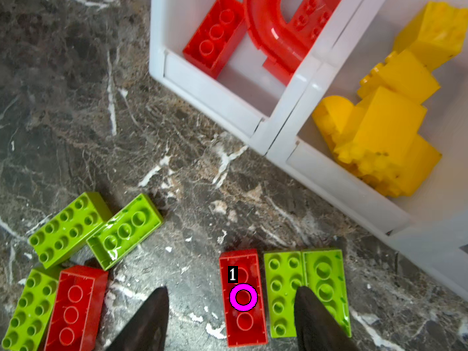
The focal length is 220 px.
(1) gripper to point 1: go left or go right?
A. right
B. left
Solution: A
